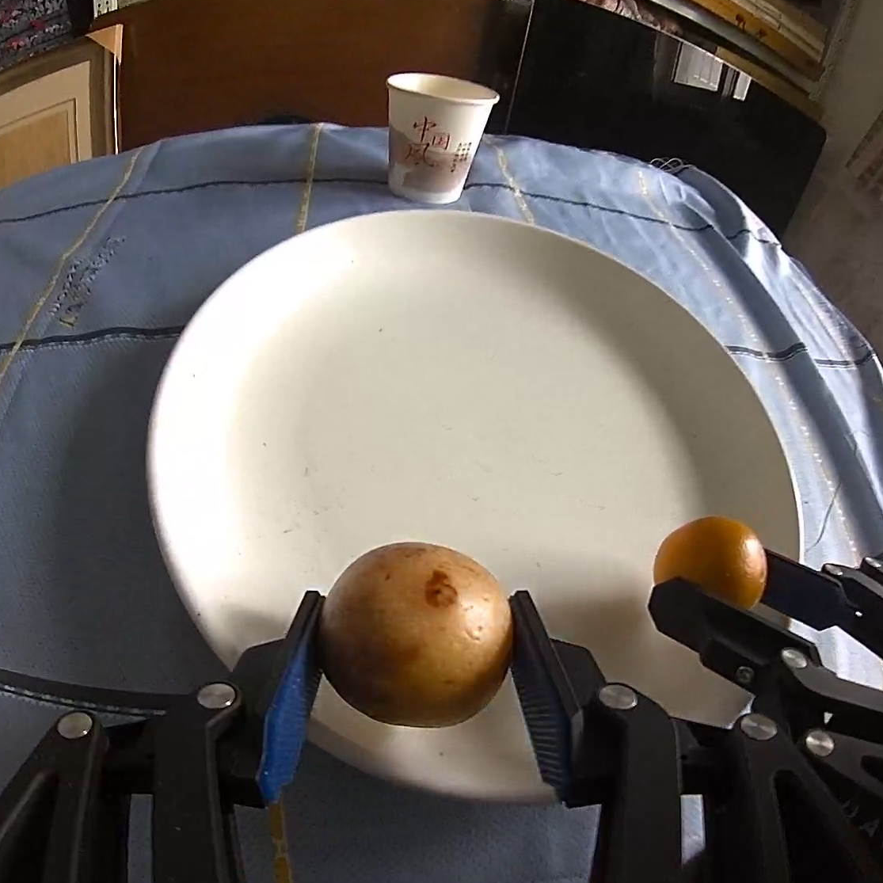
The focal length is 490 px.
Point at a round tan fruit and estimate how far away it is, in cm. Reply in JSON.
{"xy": [416, 622], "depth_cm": 9.4}
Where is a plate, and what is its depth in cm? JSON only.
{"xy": [473, 382], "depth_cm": 20.4}
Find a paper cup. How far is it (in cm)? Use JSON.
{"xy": [438, 118], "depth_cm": 23.3}
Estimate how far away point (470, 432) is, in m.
0.190
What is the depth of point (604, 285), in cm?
22.6
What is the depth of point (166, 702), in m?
0.124
